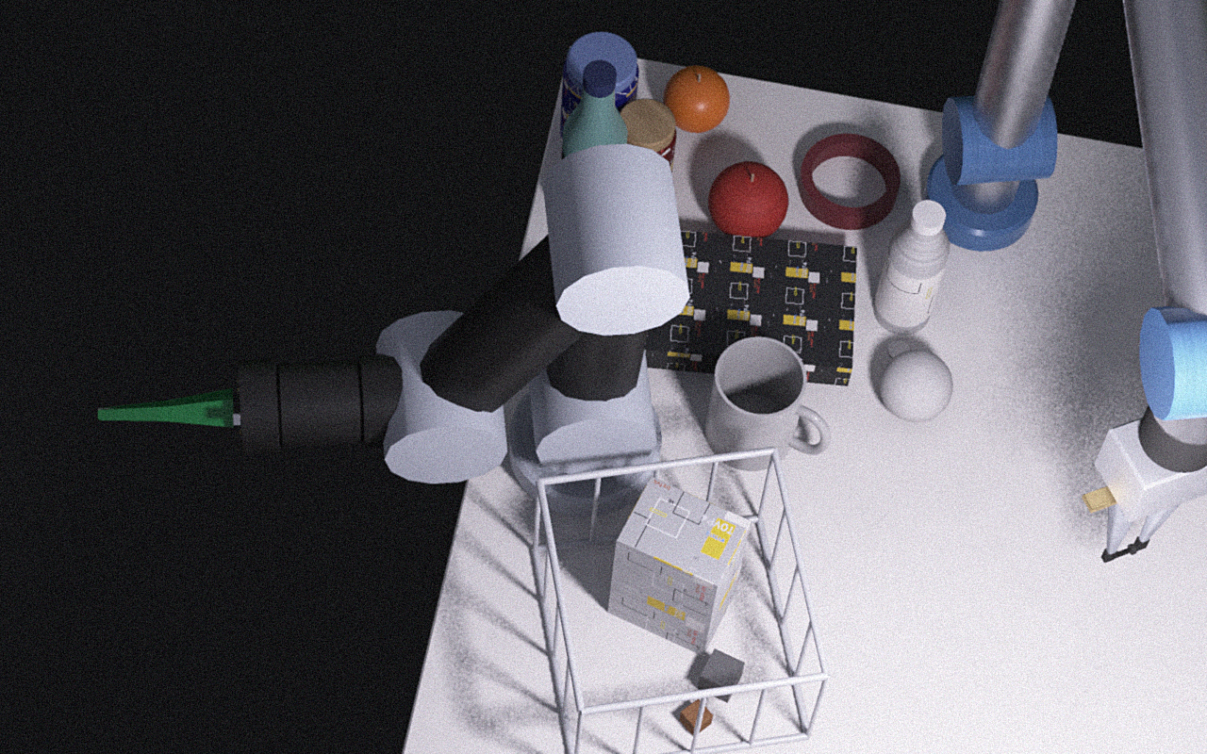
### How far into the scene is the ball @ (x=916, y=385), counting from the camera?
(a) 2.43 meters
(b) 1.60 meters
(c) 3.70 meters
a

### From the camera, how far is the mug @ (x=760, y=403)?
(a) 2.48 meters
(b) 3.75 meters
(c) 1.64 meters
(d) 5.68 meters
a

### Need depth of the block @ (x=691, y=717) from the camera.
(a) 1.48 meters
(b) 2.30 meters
b

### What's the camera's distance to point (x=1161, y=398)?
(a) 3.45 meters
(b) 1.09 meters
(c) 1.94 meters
c

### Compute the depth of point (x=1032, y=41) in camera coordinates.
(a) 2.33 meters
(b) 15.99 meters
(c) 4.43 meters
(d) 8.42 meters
a

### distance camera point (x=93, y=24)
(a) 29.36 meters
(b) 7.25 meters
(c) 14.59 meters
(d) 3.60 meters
d

